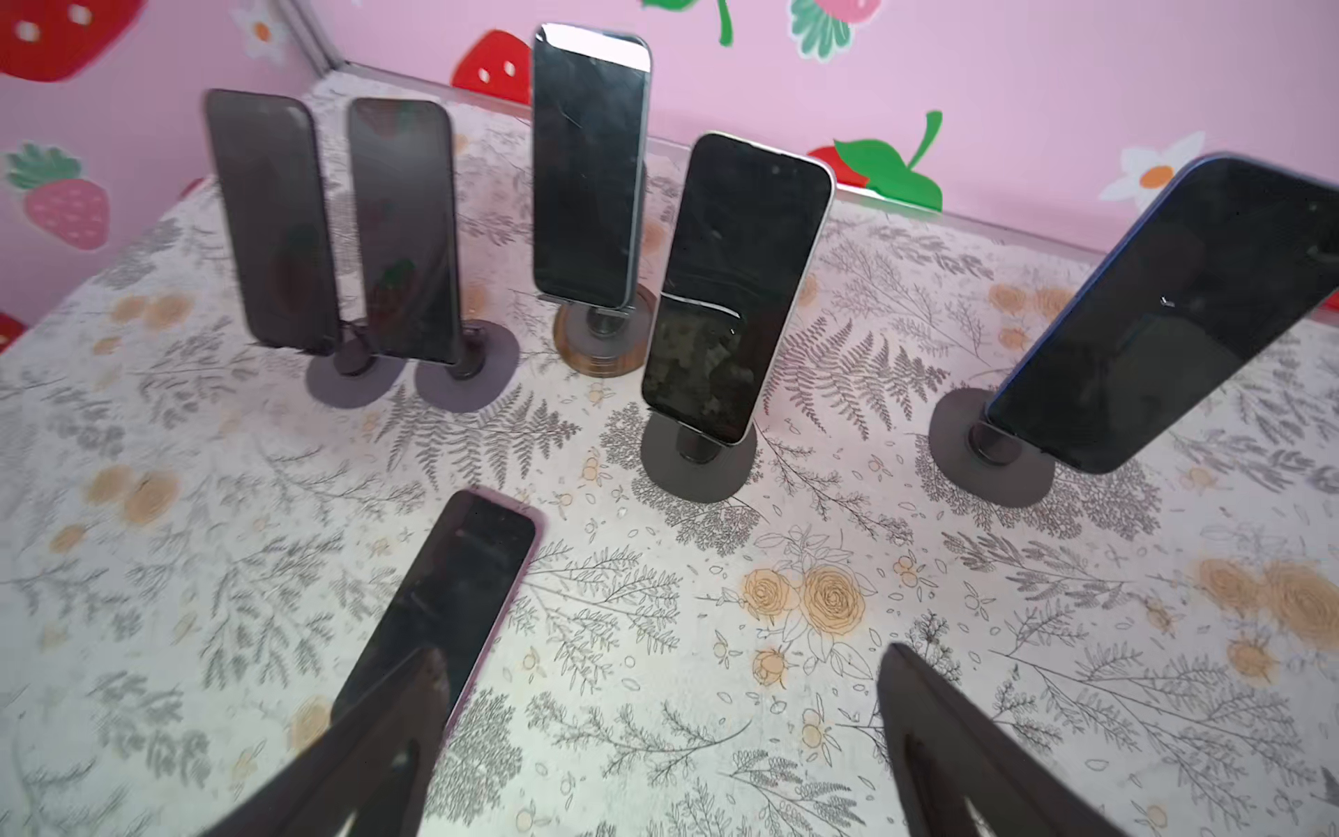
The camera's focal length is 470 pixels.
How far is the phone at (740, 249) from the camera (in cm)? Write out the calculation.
Physical size ~ 14.5 cm
Edges: (692, 428), (768, 148)
Size in pixels = sqrt((768 - 692)**2 + (428 - 148)**2) = 290 px
Distance from the camera = focal length * physical size / size in pixels = 470 * 14.5 / 290 = 23.5 cm
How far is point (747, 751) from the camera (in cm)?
26.3
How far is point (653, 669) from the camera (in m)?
0.284
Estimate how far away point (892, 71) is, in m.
0.393
